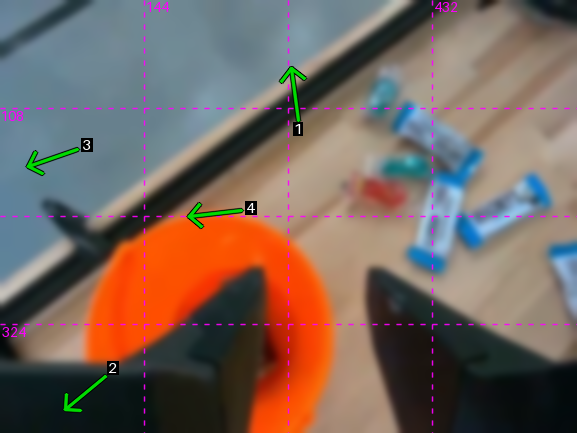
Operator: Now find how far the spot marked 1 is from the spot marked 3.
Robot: Close to 3.3 feet.
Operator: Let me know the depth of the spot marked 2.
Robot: The spot marked 2 sits about 0.1 feet away.
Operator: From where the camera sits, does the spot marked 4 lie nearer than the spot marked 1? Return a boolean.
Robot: True
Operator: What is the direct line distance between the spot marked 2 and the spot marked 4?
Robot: My estimate is 0.7 feet.
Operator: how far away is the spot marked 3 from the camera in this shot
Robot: Approximately 4.4 feet.
